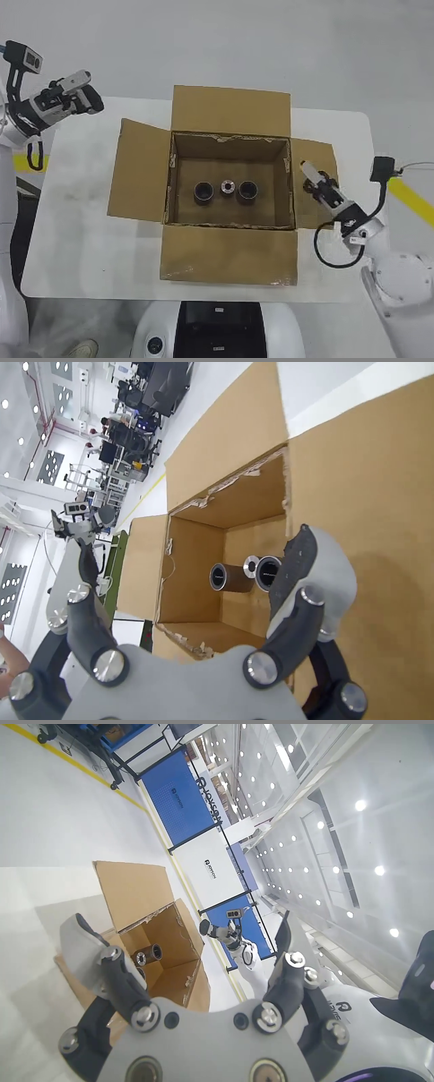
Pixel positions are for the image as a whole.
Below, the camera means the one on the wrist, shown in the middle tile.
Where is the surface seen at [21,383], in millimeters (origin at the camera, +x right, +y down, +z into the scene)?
(-5134, -4149, 4098)

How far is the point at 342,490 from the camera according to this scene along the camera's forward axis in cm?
14.4

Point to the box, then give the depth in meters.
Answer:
(201,566), 0.462 meters

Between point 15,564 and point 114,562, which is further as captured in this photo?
point 15,564

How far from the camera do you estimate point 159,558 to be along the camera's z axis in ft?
1.374

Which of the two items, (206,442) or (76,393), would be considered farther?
(76,393)

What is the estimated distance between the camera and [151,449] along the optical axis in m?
4.019

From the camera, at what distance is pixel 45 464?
18.019ft

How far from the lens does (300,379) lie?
120.3cm

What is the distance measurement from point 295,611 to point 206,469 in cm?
27.1

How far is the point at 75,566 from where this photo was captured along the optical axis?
0.287 feet

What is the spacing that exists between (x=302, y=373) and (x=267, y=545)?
4.583 ft

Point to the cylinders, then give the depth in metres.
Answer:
[225,576], 0.371 metres

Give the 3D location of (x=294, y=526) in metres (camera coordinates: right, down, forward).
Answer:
(0.064, -0.012, 0.176)

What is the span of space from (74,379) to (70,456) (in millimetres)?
2211

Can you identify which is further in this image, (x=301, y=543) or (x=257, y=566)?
(x=257, y=566)

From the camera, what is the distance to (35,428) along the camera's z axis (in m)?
5.280

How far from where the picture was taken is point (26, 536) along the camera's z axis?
5606 millimetres

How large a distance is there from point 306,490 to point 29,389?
8.055 metres
